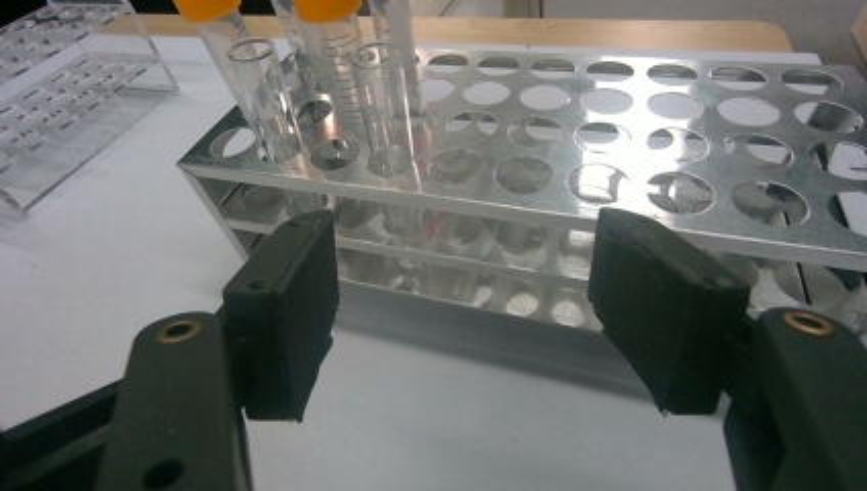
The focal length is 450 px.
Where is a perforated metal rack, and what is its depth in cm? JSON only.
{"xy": [712, 146], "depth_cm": 14.4}
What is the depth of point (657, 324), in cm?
8.0
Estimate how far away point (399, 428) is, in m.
0.17
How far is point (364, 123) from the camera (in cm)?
16.7
